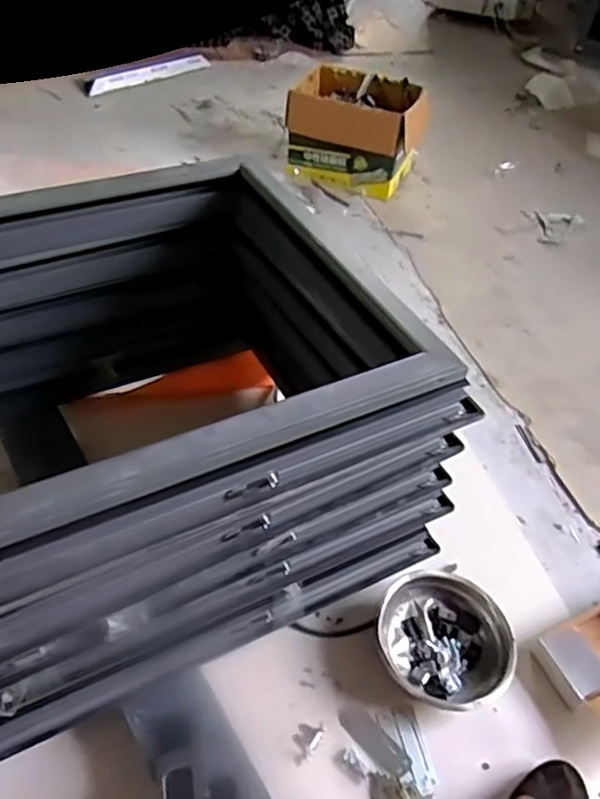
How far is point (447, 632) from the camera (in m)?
0.847
